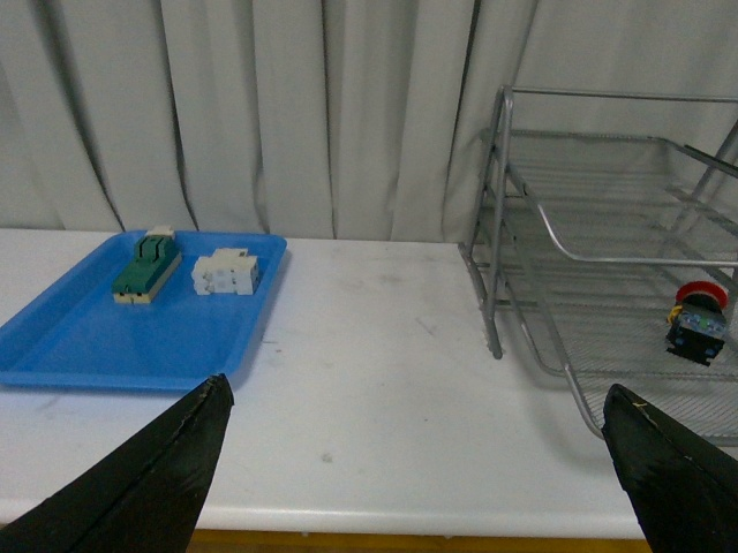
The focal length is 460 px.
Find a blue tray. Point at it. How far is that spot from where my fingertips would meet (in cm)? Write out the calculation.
Where the fingertips would meet: at (409, 380), depth ≈ 10.2 cm
Blue tray: at (73, 339), depth ≈ 51.8 cm
Ahead = object depth - fingertip depth = 51.8 - 10.2 = 41.6 cm
Right of the fingertips ≈ -34.4 cm
Down from the fingertips ≈ 4.2 cm
Total distance = √(ahead² + right² + down²) = √(41.6² + (-34.4)² + 4.2²) = 54.1 cm
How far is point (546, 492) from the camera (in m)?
0.368
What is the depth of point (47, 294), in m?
0.544
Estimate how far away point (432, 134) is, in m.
0.632
